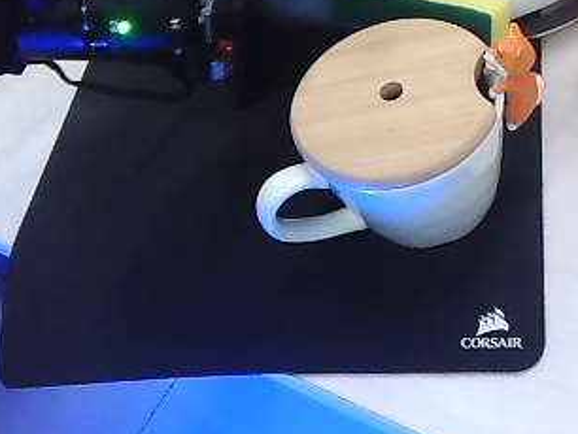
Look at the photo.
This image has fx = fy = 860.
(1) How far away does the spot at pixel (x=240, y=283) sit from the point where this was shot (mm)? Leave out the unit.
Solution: 477
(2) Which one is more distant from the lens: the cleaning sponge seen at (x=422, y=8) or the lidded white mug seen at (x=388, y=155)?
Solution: cleaning sponge
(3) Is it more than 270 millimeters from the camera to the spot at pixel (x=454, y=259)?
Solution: Yes
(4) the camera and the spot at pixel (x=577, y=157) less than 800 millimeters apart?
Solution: Yes
